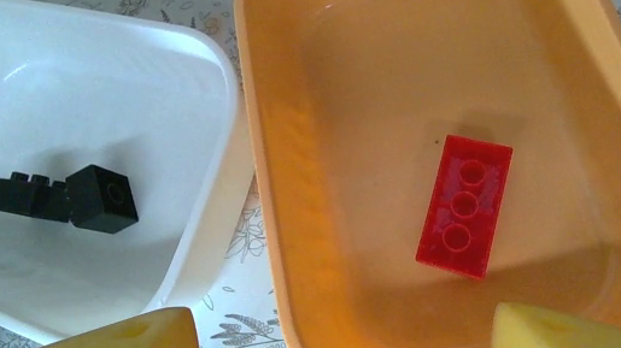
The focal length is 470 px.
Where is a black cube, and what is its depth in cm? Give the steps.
Position in the image: (100, 198)
Opposite edges: (95, 165), (107, 233)
Size in the image = √((107 - 95)² + (233 - 165)²) = 69 px
Physical size ≈ 4.1 cm
Depth = focal length · physical size / size in the image = 470 · 4.1 / 69 = 27.9 cm
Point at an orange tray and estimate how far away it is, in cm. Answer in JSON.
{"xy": [433, 6], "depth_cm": 28.1}
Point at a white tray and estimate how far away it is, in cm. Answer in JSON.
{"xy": [60, 89], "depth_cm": 33.1}
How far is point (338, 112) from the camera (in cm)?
27.6
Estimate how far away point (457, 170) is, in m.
0.23
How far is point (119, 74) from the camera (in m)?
0.32
